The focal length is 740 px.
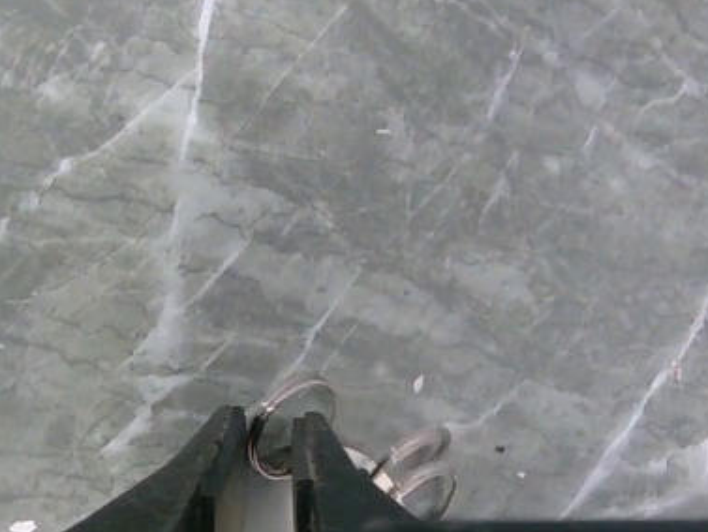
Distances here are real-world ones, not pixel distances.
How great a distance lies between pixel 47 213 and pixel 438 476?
0.329 feet

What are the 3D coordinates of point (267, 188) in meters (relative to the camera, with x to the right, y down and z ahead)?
(-0.018, -0.015, 0.151)

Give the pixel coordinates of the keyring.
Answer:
[292,422]

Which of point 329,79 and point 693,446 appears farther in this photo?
point 693,446

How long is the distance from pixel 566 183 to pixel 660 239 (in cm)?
2.9

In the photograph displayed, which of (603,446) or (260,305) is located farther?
(603,446)

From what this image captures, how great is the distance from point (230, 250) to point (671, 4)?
4.61 inches

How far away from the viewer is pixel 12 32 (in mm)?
135

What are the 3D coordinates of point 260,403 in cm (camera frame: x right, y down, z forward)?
(-2.0, 2.9, 15.2)

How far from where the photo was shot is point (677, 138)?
7.19 inches

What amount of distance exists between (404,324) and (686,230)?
75mm

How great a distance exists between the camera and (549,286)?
0.173m

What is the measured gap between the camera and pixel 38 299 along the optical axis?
13.7 cm

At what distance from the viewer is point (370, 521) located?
0.085 metres

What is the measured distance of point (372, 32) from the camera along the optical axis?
15.7 cm

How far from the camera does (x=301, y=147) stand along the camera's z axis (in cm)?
15.3

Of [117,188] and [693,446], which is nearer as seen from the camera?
[117,188]

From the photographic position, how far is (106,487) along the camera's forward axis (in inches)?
5.59
